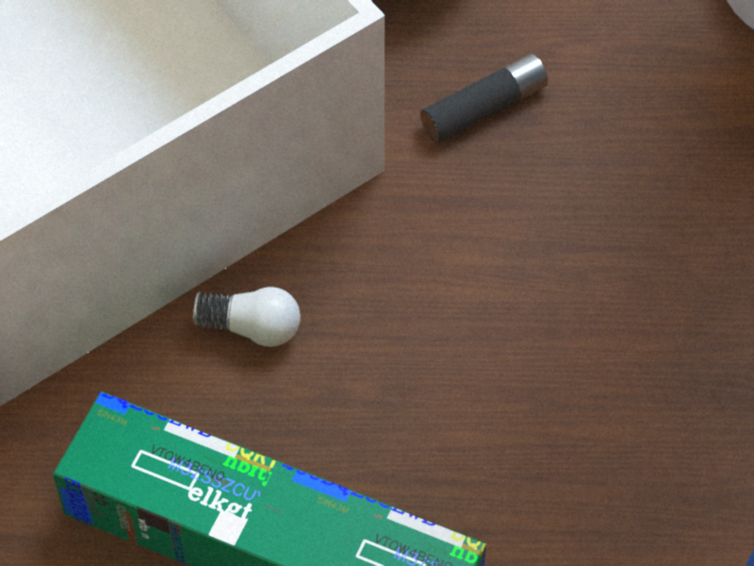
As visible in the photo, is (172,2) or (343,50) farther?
(172,2)

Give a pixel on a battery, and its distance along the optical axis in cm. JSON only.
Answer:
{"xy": [483, 98], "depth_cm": 108.5}

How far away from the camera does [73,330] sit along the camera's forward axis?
1.006 m

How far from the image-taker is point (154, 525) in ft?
3.112

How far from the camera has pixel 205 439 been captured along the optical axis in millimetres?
958

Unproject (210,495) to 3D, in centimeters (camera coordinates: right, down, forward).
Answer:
(-7.1, 9.1, 94.3)

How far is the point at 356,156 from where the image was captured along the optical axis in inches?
41.55

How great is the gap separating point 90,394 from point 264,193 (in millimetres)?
123

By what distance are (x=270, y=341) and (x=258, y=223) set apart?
6.2cm

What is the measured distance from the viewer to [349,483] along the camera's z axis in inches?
39.04

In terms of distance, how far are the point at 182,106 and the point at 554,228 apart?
7.75 inches

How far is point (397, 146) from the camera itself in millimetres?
1091

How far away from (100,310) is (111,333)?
0.078 ft

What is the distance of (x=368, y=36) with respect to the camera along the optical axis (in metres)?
0.986

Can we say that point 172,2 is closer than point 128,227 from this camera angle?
No

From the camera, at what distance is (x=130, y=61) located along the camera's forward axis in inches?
43.92

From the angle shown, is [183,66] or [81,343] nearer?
[81,343]

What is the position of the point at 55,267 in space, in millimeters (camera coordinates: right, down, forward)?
(-140, -7, 959)
